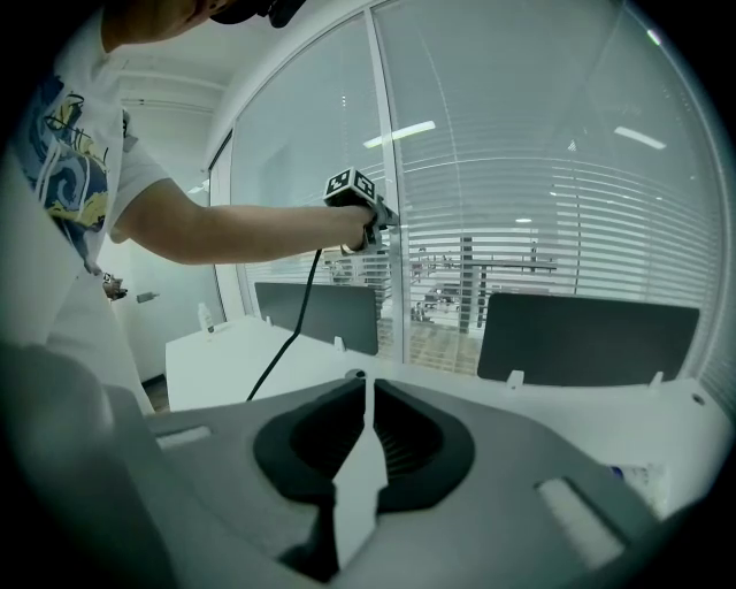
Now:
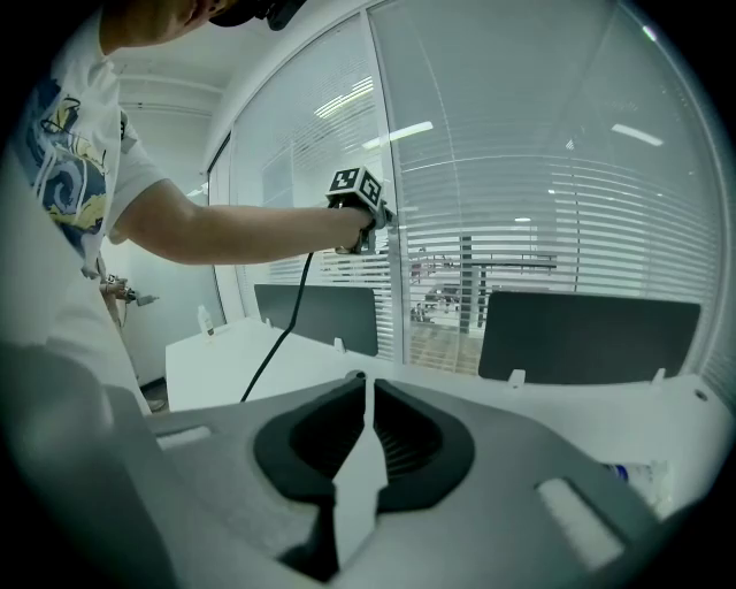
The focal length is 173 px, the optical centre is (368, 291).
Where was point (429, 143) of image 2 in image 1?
[431, 142]
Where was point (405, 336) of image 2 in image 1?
[405, 336]
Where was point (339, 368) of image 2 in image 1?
[340, 368]
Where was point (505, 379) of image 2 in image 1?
[504, 379]
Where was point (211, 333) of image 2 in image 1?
[211, 330]
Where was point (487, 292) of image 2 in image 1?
[486, 293]
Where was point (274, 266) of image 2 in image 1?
[275, 264]
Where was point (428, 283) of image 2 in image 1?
[428, 283]
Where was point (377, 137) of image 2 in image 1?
[379, 136]
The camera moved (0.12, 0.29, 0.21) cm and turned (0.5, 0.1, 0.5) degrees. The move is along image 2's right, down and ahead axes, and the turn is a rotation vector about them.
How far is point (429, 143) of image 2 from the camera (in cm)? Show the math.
In image 1: (431, 142)
Lens distortion: too large to triangulate
Depth by eye ≈ 38.0 cm
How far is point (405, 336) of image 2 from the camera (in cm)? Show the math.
In image 1: (405, 336)
Lens distortion: small
Without the rotation = (405, 336) rotated by (-0.5, -0.1, -0.5) degrees = (405, 337)
Parallax in y = 337 − 336 = 1 px, too small to triangulate
Depth by eye ≈ 52.9 cm
